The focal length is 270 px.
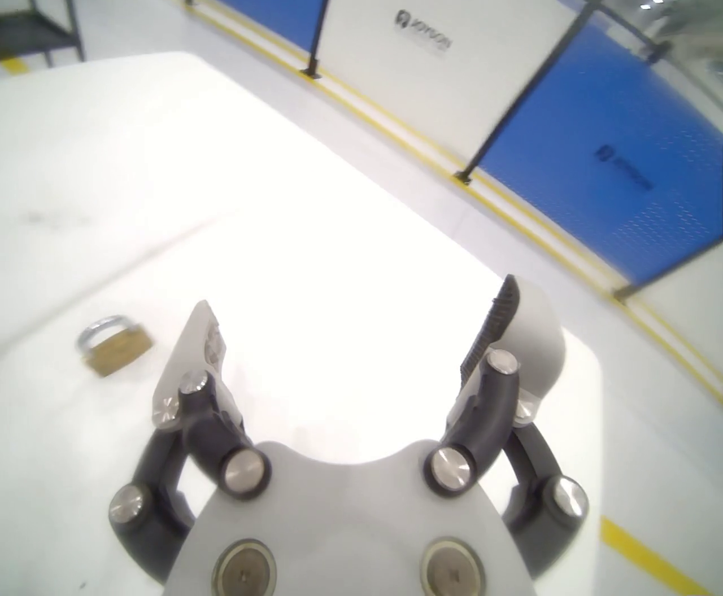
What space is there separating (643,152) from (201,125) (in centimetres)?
217.8

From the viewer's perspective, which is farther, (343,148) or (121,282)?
(343,148)

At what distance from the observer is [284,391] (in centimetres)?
25.3

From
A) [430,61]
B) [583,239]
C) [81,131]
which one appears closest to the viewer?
[81,131]

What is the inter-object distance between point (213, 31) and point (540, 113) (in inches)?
95.64

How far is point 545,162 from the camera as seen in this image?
1710 mm

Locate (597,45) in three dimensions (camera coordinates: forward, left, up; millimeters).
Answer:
(1261, -1240, 1228)

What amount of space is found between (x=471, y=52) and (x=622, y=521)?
8.025 feet

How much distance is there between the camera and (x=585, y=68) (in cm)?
133.9

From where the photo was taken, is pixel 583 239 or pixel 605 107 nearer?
pixel 605 107

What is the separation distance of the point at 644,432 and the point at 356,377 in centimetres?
188.5

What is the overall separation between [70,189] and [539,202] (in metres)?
2.30

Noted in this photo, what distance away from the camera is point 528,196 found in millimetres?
1883

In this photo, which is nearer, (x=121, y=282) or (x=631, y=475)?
(x=121, y=282)

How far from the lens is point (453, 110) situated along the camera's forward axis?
5.902ft

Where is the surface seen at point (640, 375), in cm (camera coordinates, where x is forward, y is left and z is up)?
(147.7, -166.5, -54.4)

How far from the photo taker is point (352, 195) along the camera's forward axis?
44.9 centimetres

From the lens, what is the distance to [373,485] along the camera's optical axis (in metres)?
0.06

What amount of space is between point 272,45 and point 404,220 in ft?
8.37

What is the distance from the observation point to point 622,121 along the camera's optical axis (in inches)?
54.66

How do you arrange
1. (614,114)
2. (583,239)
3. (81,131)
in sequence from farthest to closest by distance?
1. (583,239)
2. (614,114)
3. (81,131)

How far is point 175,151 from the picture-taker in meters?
0.37

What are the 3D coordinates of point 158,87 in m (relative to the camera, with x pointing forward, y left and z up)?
(0.433, 0.338, 0.330)
